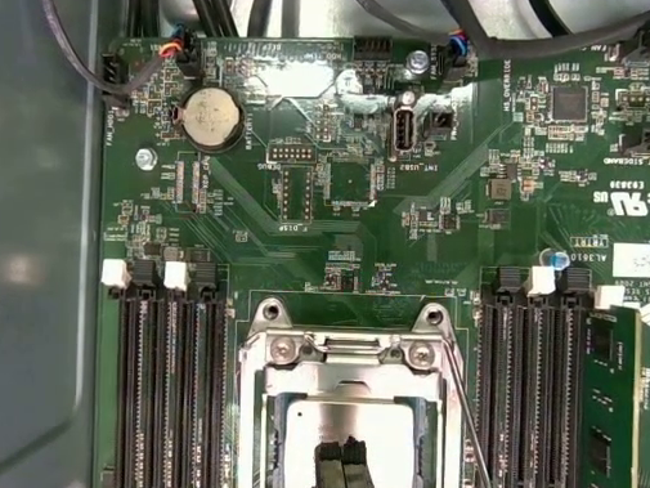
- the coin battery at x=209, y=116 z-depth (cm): 17.3
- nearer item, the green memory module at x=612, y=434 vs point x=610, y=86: green memory module at x=612, y=434
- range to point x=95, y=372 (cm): 17.5
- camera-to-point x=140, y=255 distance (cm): 17.8
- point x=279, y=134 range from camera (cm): 17.9
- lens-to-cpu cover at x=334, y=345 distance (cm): 17.0
